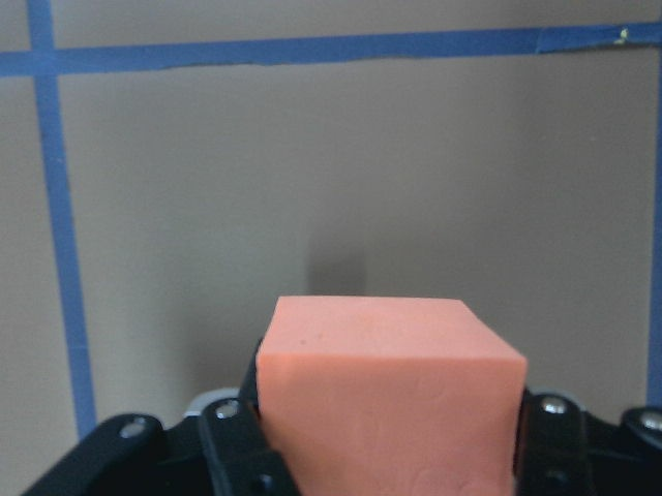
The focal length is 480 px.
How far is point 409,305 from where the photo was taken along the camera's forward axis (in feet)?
0.520

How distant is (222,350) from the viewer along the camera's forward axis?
0.205 meters

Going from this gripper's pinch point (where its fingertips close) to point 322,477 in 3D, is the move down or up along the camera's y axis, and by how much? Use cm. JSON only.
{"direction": "down", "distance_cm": 1.8}

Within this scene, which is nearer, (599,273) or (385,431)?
(385,431)

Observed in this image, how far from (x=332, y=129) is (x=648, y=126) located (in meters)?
0.122

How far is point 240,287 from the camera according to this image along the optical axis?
0.661 feet

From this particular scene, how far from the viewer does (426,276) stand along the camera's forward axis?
0.197m

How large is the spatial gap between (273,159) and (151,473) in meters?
0.130

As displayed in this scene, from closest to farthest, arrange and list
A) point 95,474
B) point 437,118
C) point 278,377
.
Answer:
point 95,474 < point 278,377 < point 437,118

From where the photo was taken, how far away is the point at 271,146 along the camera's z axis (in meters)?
0.194

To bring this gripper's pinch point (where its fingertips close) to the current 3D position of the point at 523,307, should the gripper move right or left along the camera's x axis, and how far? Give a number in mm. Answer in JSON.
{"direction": "right", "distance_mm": 63}

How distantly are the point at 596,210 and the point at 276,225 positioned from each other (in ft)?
0.417

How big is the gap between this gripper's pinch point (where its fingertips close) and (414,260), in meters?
0.053

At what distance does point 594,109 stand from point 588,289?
0.071 metres

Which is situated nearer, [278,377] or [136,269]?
[278,377]

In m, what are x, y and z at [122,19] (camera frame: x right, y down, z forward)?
(-0.086, -0.091, 0.192)

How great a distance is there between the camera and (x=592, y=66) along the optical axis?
18.5 centimetres

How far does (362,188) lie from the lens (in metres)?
0.194

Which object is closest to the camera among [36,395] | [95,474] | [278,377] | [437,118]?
[95,474]

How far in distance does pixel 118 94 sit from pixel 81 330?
10.0 centimetres

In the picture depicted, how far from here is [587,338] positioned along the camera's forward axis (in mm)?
196

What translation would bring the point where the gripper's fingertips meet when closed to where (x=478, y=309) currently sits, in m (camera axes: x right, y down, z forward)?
(0.045, -0.013, 0.038)

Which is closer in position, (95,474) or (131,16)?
(95,474)

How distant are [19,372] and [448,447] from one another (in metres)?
0.191

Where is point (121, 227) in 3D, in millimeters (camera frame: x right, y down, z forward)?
(-91, -8, 201)

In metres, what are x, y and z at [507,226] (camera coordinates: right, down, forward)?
(0.067, -0.008, 0.193)

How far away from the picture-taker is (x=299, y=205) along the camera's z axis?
0.196 metres
